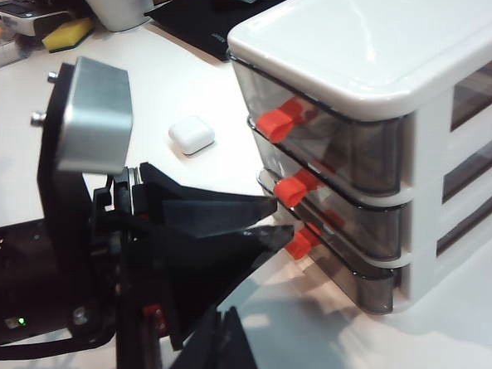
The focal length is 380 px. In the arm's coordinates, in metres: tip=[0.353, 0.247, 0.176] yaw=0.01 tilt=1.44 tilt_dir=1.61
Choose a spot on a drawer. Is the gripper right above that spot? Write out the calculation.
Drawer: pixel (355, 151)
Where the gripper would land: below the image
Error right in the image: about 0.046 m
Error up in the image: about 0.087 m
Image right, in the arm's axes = (cos(yaw), sin(yaw)) = (cos(0.01), sin(0.01)) = (1.000, 0.010)
Image up, in the arm's axes = (-sin(yaw), cos(yaw)) = (-0.010, 1.000)
Move = error right * image right + error up * image up = 0.046 * (1.000, 0.010) + 0.087 * (-0.010, 1.000) = (0.045, 0.087) m
Goal = tip + move = (0.353, 0.247) + (0.045, 0.087) = (0.398, 0.334) m
Distance to move = sqrt(0.045^2 + 0.087^2) = 0.098 m
Lined up (within 0.02 m)? 0.098 >= 0.02, so no
